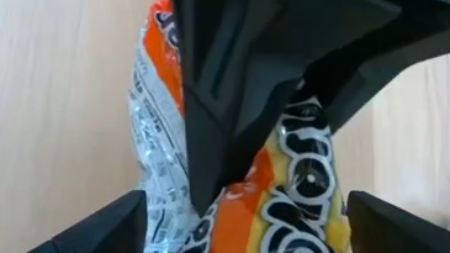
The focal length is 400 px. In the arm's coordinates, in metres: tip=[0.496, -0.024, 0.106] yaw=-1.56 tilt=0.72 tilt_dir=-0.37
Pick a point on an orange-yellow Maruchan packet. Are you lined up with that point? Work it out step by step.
Orange-yellow Maruchan packet: pixel (285, 243)
Where the gripper would land if it went straight down: (166, 232)
Offset right in the image ~ -0.003 m
Offset up in the image ~ -0.011 m
Image right, in the arm's axes = (cos(yaw), sin(yaw)) = (cos(-1.56), sin(-1.56)) = (0.011, -1.000)
Image up, in the arm's axes = (-sin(yaw), cos(yaw)) = (1.000, 0.011)
Move = offset right * image right + offset up * image up = -0.003 * (0.011, -1.000) + (-0.011) * (1.000, 0.011) = (-0.011, 0.003) m
New position = tip + move = (0.496, -0.024) + (-0.011, 0.003) = (0.485, -0.021) m
Distance to move = sqrt((-0.011)**2 + 0.003**2) = 0.011 m
Lined up (within 0.02 m)? 0.011 < 0.02, so yes
